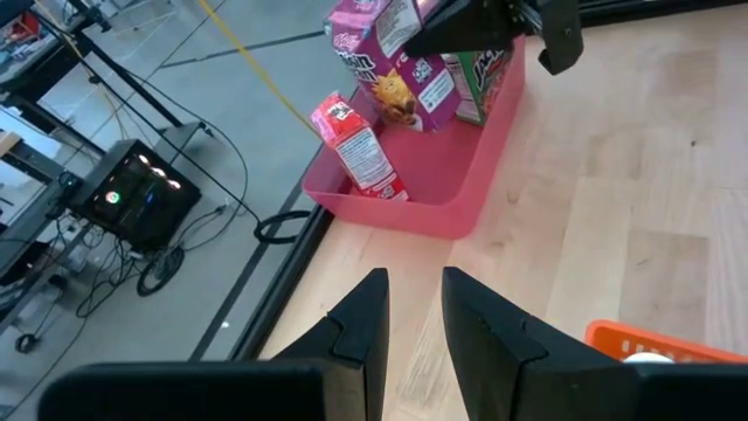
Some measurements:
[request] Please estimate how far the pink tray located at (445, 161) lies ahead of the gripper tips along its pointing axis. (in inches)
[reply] About 13.0 in
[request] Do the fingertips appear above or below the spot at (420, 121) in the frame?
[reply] Below
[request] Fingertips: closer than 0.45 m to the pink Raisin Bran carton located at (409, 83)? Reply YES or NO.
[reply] YES
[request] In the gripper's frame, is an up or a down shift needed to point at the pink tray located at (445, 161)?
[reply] Down
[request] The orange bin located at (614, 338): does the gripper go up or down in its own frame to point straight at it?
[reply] Down
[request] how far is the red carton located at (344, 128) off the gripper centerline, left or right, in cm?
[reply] Left 4.0 cm
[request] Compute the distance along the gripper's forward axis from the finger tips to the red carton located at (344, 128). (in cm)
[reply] About 24.5 cm
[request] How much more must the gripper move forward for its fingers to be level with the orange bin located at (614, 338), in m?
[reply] About 0.084 m
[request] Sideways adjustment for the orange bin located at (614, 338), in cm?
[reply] Right 12.8 cm
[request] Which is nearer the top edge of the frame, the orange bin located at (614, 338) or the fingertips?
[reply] The fingertips
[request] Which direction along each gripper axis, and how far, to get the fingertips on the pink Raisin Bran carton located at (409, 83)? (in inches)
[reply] Right 0.7 in, up 2.0 in, forward 9.7 in
